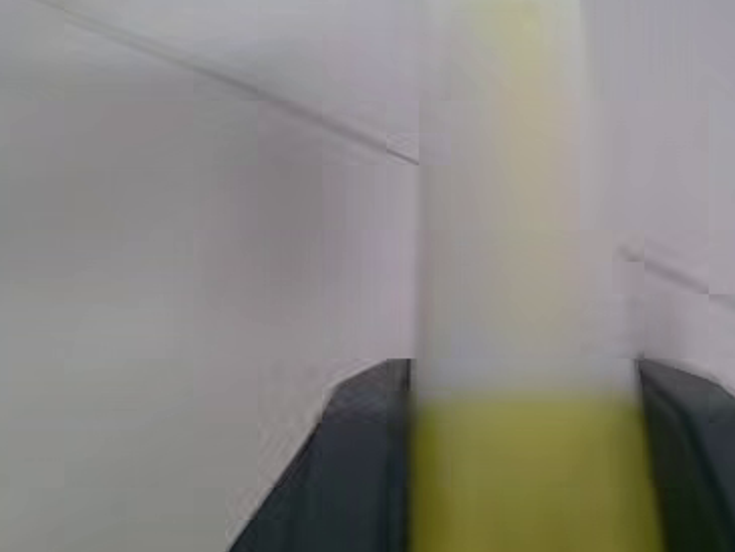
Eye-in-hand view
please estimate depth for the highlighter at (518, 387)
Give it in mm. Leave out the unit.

80

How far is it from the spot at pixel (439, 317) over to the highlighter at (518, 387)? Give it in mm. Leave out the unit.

13

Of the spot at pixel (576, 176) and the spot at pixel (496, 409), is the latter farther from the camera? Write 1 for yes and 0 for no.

0

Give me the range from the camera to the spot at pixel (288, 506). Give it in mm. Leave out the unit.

67

